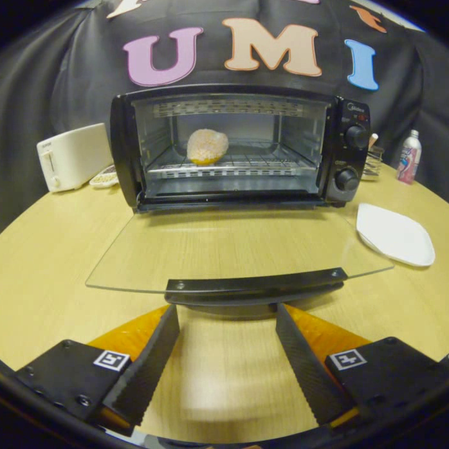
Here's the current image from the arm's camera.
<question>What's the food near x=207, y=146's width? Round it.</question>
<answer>0.06 meters or so.</answer>
